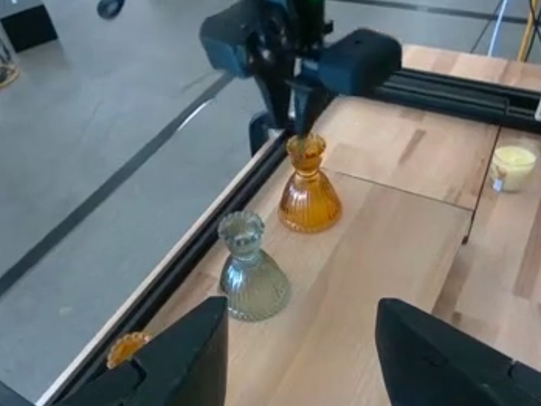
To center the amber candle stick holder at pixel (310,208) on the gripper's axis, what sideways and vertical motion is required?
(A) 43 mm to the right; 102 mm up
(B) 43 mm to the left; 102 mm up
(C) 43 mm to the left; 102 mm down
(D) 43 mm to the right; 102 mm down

D

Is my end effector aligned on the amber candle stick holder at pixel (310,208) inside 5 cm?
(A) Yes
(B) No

B

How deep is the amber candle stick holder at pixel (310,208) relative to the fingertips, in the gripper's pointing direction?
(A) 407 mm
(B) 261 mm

A

